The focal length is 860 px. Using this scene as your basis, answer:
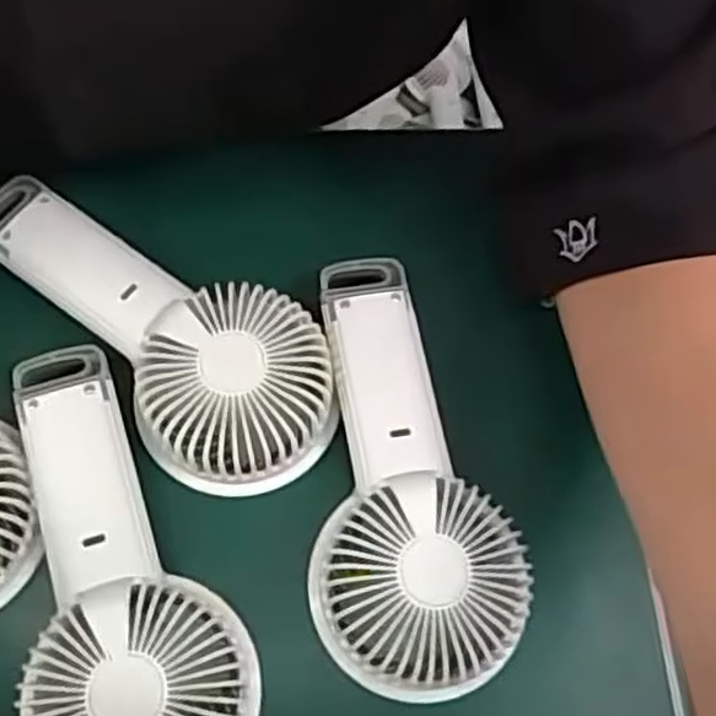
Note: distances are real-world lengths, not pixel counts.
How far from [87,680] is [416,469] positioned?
146 millimetres

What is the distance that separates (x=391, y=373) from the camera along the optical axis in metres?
0.36

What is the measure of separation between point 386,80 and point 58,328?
0.19 metres

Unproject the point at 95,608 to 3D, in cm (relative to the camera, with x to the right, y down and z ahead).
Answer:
(-9.7, 9.3, 31.5)

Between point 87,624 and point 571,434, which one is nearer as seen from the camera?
point 87,624

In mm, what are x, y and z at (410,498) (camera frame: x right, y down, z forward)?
(21, 55, 339)

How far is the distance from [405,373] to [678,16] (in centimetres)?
16.8

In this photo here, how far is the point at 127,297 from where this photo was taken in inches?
14.35

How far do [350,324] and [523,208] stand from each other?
0.305ft

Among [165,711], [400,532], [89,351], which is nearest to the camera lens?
[165,711]

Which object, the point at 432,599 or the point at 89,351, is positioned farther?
the point at 89,351

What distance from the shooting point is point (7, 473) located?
340 millimetres

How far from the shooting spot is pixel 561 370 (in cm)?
39.0

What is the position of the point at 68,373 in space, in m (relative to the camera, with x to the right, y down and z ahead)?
(-0.123, 0.007, 0.361)

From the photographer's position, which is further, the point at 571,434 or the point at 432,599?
the point at 571,434

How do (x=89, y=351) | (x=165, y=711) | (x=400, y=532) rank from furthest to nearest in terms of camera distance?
(x=89, y=351) > (x=400, y=532) > (x=165, y=711)

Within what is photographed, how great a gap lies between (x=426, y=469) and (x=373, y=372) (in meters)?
0.05

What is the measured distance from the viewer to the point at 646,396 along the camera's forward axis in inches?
11.77

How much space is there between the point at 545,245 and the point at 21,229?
23.0 centimetres

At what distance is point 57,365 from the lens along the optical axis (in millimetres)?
363

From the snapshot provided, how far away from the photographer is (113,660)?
0.31 m

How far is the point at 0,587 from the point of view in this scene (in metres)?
0.34

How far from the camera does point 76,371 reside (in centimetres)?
36.2
